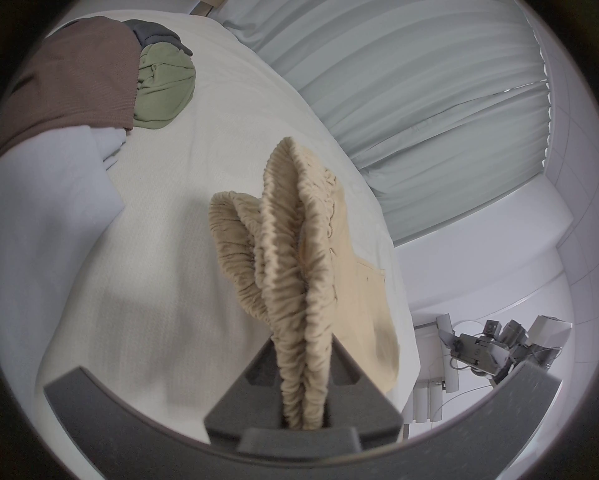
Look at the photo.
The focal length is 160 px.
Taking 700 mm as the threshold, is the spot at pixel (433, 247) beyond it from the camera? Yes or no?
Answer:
yes
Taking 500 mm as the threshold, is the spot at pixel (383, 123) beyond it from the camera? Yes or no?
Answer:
yes
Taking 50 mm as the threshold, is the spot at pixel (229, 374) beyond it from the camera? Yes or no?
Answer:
yes
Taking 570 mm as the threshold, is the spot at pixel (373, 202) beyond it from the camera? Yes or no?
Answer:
yes
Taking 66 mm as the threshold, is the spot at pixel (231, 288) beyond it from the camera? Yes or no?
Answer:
yes
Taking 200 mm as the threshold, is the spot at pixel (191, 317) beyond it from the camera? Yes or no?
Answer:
no
